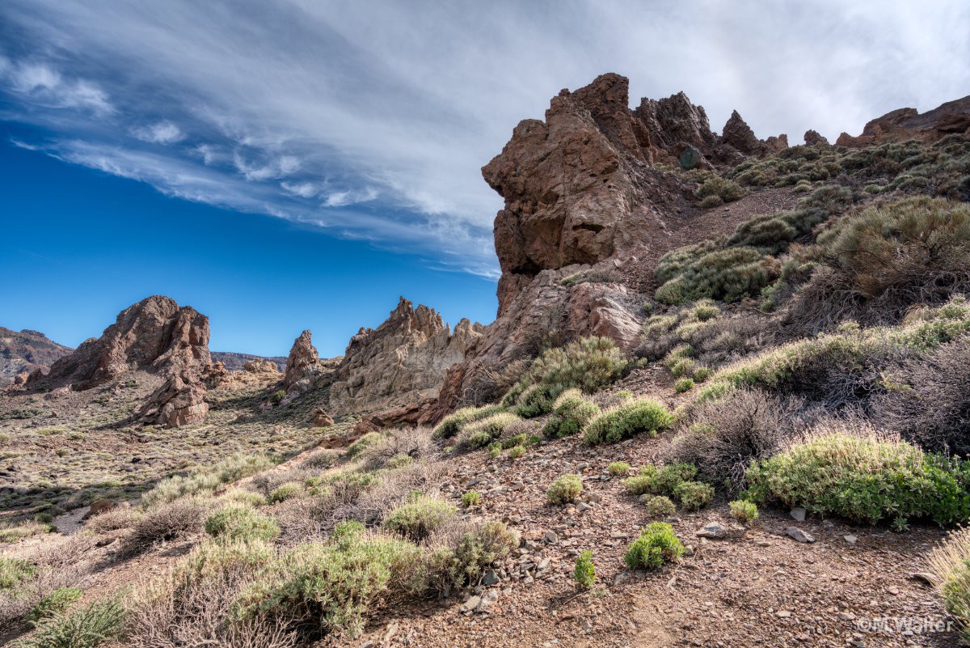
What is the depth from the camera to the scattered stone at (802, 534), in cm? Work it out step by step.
Edges: (786, 527), (814, 542)
True size across the line of sight ~ 24.4 cm
Apparent size = sqrt((814 - 786)**2 + (542 - 527)**2) = 32 px
Focal length ~ 390 px
Depth = focal length * true size / apparent size = 390 * 24.4 / 32 = 297.4 cm
